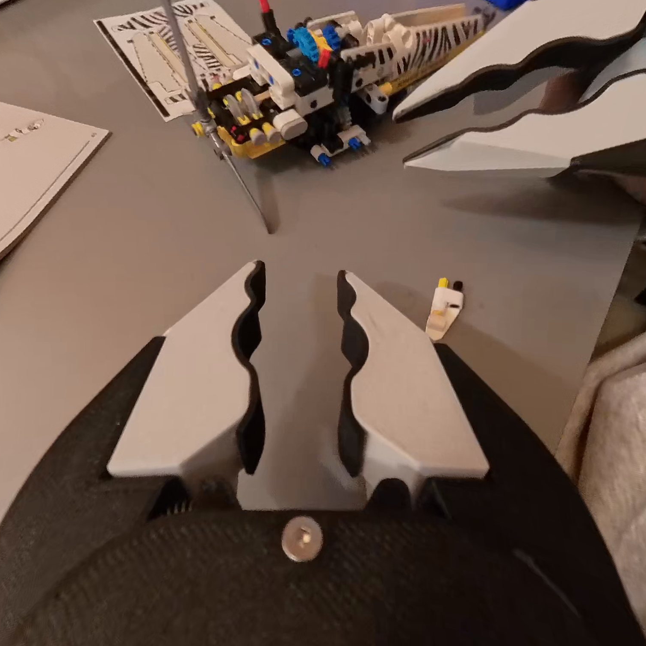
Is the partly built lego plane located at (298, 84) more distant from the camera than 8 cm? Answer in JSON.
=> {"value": true}
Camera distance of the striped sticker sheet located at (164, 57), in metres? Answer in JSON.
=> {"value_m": 0.26}
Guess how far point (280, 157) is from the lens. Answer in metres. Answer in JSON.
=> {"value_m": 0.23}
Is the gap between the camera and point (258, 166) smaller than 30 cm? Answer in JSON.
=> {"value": true}
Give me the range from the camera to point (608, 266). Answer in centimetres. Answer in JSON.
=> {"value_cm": 21}
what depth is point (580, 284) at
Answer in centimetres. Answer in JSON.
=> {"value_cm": 20}
